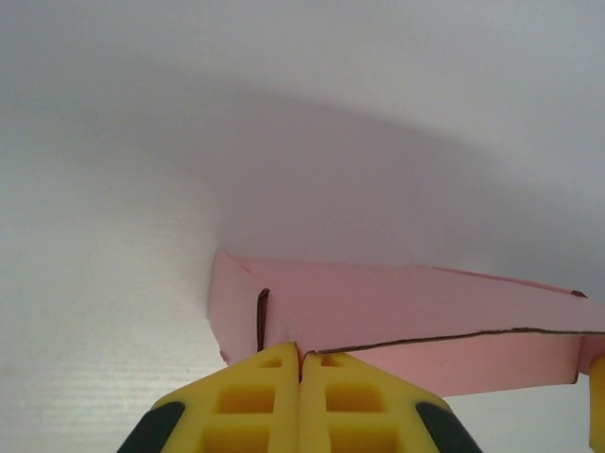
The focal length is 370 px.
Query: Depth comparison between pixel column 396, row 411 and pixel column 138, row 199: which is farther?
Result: Pixel column 138, row 199
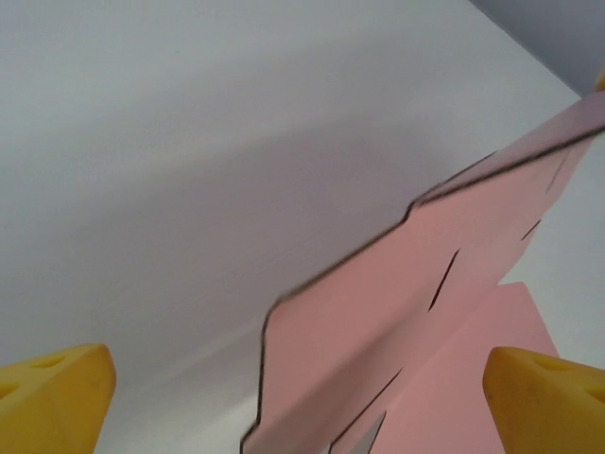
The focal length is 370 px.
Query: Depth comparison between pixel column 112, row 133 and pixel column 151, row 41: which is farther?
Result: Pixel column 151, row 41
